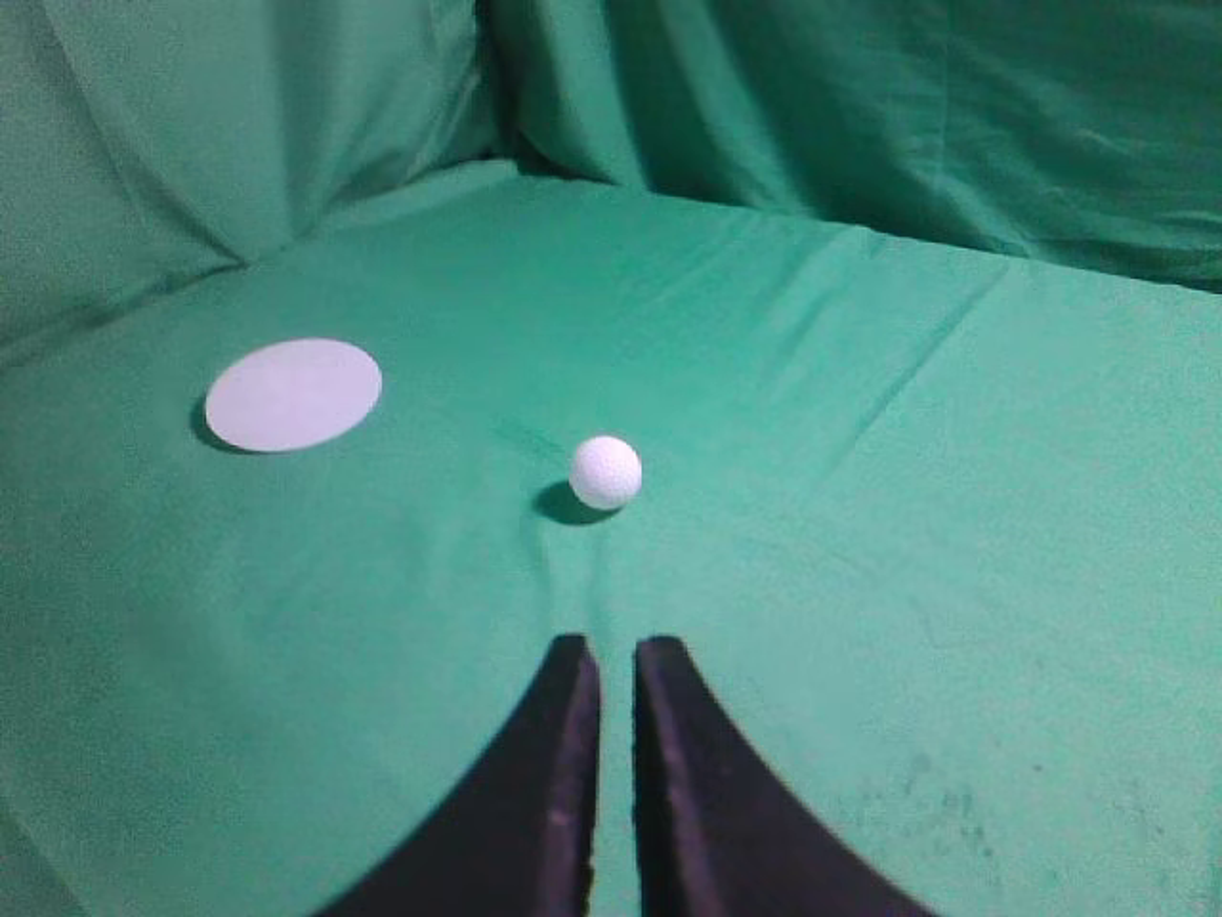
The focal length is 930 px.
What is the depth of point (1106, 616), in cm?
42.2
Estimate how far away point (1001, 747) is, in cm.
37.6
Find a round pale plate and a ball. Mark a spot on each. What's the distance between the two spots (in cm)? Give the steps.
Round pale plate: at (294, 392), depth ≈ 66.2 cm
Ball: at (604, 476), depth ≈ 50.3 cm
Offset across the image ≈ 22.5 cm
Depth offset = 66.2 - 50.3 = 15.9 cm
Total distance = √(offset across the image² + depth offset²) = √(22.5² + 15.9²) = 27.6 cm
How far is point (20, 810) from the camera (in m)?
0.412
